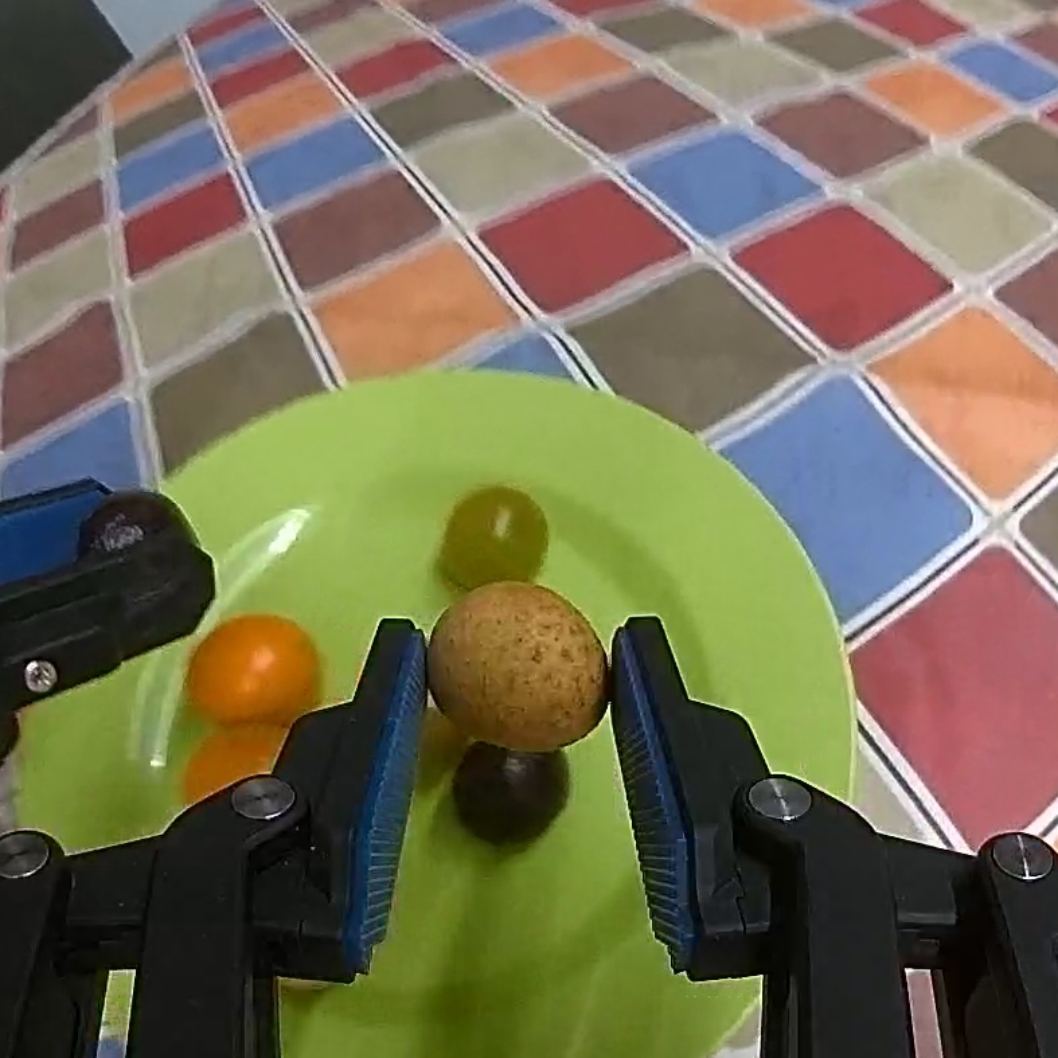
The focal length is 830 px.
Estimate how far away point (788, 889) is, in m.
0.064
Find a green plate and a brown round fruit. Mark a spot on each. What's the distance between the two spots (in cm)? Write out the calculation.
Green plate: pixel (523, 1006), depth ≈ 14.4 cm
Brown round fruit: pixel (516, 659), depth ≈ 11.2 cm
Difference in the image plane ≈ 9.2 cm
Depth difference = 14.4 - 11.2 = 3.2 cm
Straight-line distance = √(difference in the image plane² + depth difference²) = √(9.2² + 3.2²) = 9.7 cm
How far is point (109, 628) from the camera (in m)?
0.109
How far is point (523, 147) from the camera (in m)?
0.380
